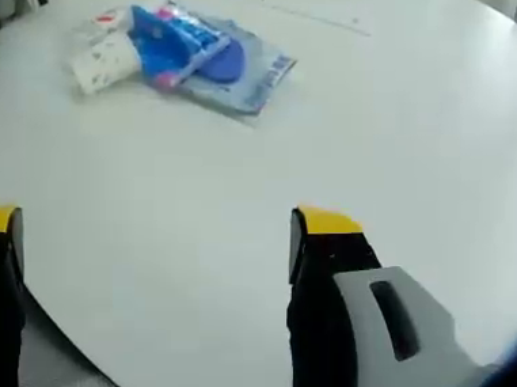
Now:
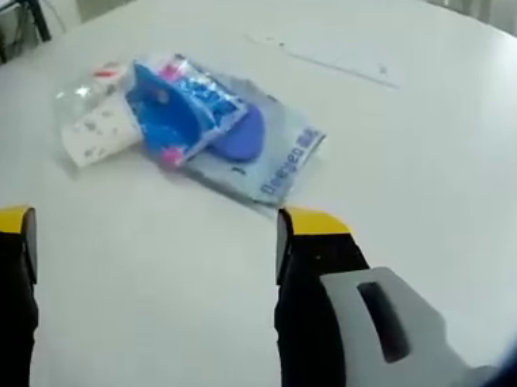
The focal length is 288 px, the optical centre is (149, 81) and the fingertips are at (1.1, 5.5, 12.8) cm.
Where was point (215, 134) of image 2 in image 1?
[203, 58]
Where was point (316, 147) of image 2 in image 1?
[289, 70]
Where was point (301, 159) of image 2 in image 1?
[276, 78]
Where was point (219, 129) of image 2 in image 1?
[205, 53]
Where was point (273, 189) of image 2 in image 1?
[253, 101]
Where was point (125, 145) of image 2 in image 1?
[126, 74]
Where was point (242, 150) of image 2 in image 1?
[226, 73]
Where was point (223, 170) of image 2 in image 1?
[210, 89]
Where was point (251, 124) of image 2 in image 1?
[233, 53]
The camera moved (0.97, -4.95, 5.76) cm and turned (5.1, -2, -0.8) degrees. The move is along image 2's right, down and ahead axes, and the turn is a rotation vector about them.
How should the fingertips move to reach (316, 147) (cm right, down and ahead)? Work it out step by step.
Same point in image 1: (289, 70)
Lens distortion: too large to triangulate
Depth ≈ 24.8 cm
Right of the camera ≈ 16.8 cm
Down from the camera ≈ 6.6 cm
Offset = (right, down, depth) - fingertips = (16.8, 6.6, 24.8) - (1.1, 5.5, 12.8) = (15.7, 1.1, 12.0) cm
Is that point where the fingertips would close? no
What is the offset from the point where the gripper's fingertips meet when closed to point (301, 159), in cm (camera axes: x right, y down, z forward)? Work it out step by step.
Same point in image 1: (276, 78)
Lens distortion: too large to triangulate
Depth ≈ 24.1 cm
Right of the camera ≈ 14.6 cm
Down from the camera ≈ 7.5 cm
Offset = (right, down, depth) - fingertips = (14.6, 7.5, 24.1) - (1.1, 5.5, 12.8) = (13.5, 2.0, 11.3) cm
Is that point where the fingertips would close? no
